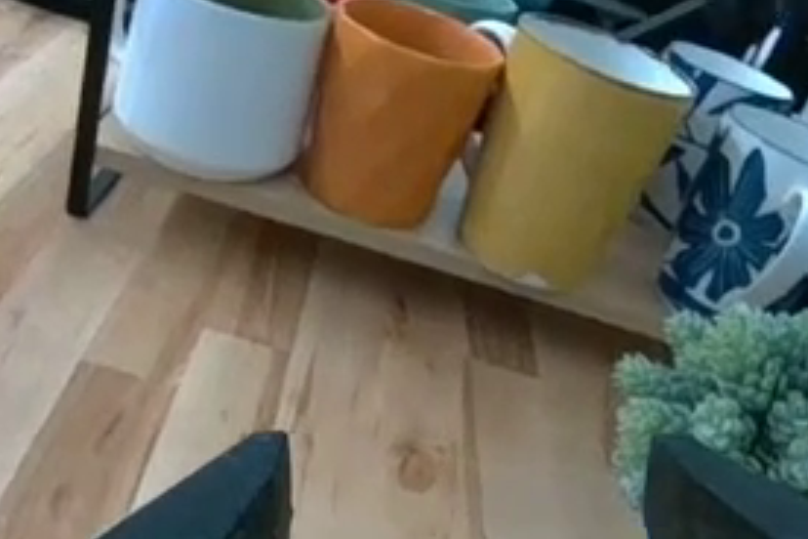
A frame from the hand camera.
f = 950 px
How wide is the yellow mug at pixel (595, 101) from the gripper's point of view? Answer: 89 millimetres.
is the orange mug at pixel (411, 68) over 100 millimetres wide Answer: No.
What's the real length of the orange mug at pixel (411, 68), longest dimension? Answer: 119 millimetres.
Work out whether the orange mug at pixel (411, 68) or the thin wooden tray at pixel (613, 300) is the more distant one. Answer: The thin wooden tray.
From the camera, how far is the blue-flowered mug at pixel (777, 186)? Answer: 473 millimetres.
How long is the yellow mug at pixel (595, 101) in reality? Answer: 136 millimetres.
